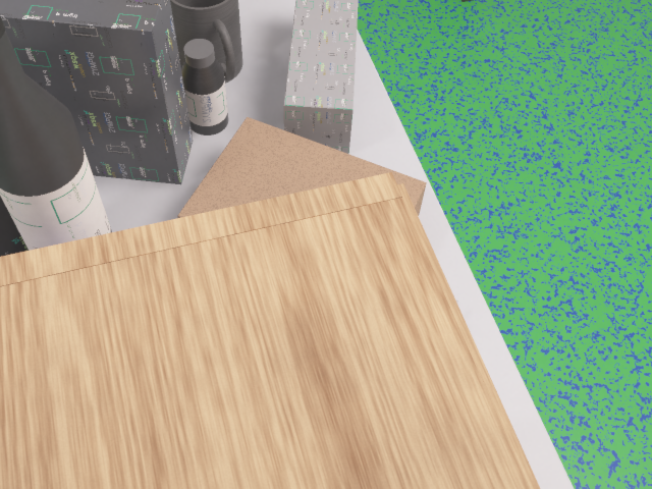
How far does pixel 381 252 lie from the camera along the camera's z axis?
37.2cm

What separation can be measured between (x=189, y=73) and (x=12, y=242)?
0.791 feet

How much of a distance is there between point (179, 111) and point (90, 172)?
14.6 centimetres

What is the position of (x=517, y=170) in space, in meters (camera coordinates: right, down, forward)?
(0.444, -0.172, 1.787)

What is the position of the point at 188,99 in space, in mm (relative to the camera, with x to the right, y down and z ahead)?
(-145, -153, 811)

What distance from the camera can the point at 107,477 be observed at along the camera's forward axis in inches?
12.11

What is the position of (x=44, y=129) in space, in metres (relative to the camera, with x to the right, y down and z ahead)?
(-0.211, -0.086, 0.577)

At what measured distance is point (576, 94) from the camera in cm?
193.3

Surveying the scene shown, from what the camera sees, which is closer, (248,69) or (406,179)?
(406,179)

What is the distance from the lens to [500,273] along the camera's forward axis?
1627mm

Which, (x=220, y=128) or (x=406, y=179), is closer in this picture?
(x=406, y=179)

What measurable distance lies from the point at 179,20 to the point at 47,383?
578mm

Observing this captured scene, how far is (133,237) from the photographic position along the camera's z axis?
1.219ft

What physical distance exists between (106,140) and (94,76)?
8.6 centimetres

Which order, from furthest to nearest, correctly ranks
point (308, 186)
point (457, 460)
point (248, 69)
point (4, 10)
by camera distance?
1. point (248, 69)
2. point (308, 186)
3. point (4, 10)
4. point (457, 460)

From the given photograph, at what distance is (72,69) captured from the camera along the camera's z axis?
2.250ft

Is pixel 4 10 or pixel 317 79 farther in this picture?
pixel 317 79

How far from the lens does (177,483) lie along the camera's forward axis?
307 mm

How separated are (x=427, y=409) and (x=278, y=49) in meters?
0.684

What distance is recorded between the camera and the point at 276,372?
33.5cm

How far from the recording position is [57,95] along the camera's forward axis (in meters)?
0.715

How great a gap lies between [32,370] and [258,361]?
0.320 ft

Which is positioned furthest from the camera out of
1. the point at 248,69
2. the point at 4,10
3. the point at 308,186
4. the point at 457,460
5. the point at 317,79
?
the point at 248,69
